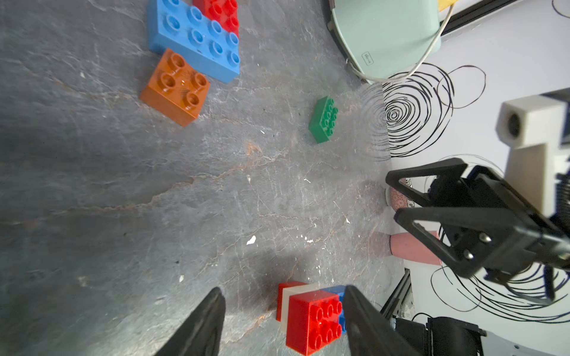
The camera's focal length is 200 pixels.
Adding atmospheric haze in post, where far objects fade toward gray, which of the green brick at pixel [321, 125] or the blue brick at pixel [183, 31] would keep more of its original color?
the blue brick
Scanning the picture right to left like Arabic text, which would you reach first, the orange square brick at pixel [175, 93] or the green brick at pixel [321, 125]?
the green brick
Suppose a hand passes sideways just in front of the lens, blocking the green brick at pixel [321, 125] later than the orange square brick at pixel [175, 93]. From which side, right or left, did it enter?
left
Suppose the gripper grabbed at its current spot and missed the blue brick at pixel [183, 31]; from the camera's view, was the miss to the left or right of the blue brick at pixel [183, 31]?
right
